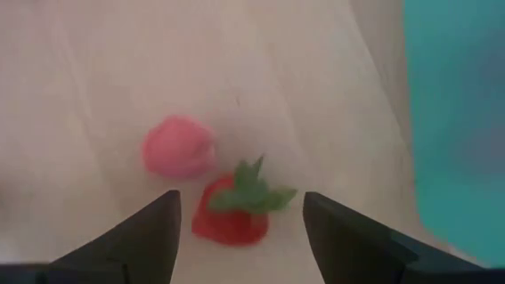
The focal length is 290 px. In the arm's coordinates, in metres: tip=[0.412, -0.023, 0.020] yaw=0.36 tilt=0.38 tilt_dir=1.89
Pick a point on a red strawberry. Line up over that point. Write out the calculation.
Red strawberry: at (233, 209)
Where the gripper would land: (242, 202)
Offset right in the image ≈ -0.004 m
Offset up in the image ≈ -0.003 m
Image right, in the arm's axes = (cos(yaw), sin(yaw)) = (cos(0.36), sin(0.36)) = (0.936, 0.352)
Image up, in the arm's axes = (-sin(yaw), cos(yaw)) = (-0.352, 0.936)
Move = offset right · image right + offset up · image up = -0.004 · (0.936, 0.352) + (-0.003) · (-0.352, 0.936) = (-0.003, -0.004) m
New position = tip + move = (0.412, -0.023) + (-0.003, -0.004) = (0.409, -0.027) m
Distance to move = √((-0.003)² + (-0.004)²) = 0.005 m
Lined up already (within 0.02 m)? 0.005 < 0.02, so yes
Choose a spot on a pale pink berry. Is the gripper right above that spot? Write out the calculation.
Pale pink berry: at (177, 147)
Where the gripper would land: (242, 202)
Offset right in the image ≈ -0.028 m
Offset up in the image ≈ 0.023 m
Image right, in the arm's axes = (cos(yaw), sin(yaw)) = (cos(0.36), sin(0.36)) = (0.936, 0.352)
Image up, in the arm's axes = (-sin(yaw), cos(yaw)) = (-0.352, 0.936)
Move = offset right · image right + offset up · image up = -0.028 · (0.936, 0.352) + 0.023 · (-0.352, 0.936) = (-0.034, 0.012) m
New position = tip + move = (0.412, -0.023) + (-0.034, 0.012) = (0.378, -0.011) m
Distance to move = √((-0.034)² + 0.012²) = 0.036 m
Lined up (within 0.02 m)? 0.036 ≥ 0.02, so no
